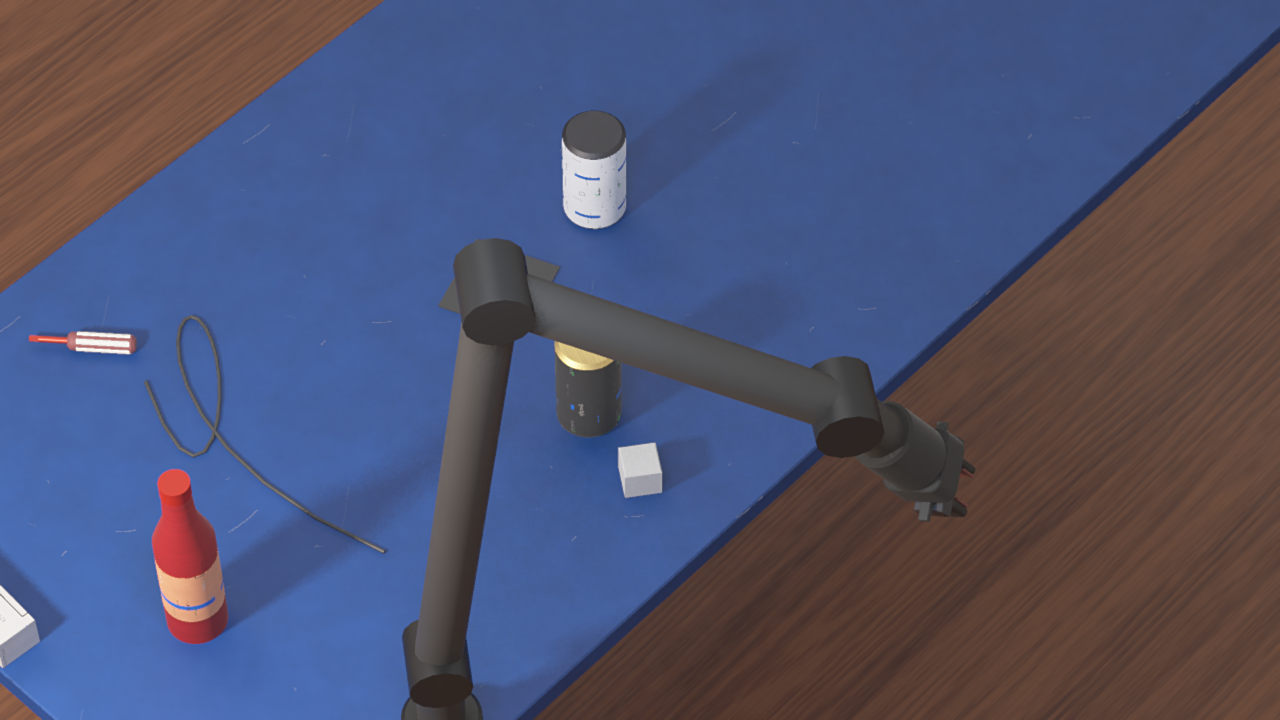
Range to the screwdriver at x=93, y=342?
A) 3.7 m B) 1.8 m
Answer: A
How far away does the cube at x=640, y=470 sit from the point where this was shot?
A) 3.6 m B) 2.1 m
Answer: A
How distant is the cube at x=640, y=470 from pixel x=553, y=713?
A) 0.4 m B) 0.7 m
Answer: B
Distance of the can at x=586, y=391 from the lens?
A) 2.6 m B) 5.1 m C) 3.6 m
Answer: C
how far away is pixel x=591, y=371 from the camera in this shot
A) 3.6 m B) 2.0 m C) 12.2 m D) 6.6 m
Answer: A
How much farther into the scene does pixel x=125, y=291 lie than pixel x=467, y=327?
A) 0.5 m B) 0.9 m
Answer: B
